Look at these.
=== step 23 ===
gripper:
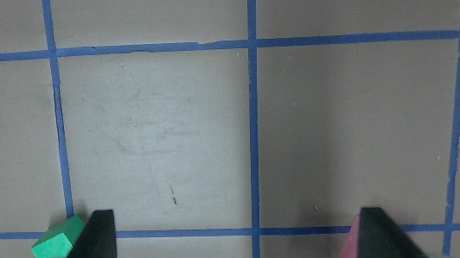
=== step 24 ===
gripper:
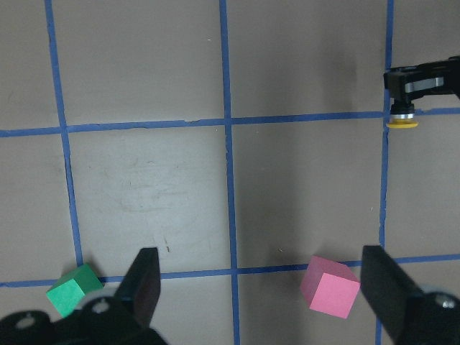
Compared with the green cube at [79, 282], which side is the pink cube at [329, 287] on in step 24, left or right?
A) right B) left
A
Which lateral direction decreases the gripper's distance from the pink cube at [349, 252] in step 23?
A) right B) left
A
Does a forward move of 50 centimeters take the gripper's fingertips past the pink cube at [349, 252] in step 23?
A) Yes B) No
A
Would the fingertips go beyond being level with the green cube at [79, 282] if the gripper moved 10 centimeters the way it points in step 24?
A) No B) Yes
A
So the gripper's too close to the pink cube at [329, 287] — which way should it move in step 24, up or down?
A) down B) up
B
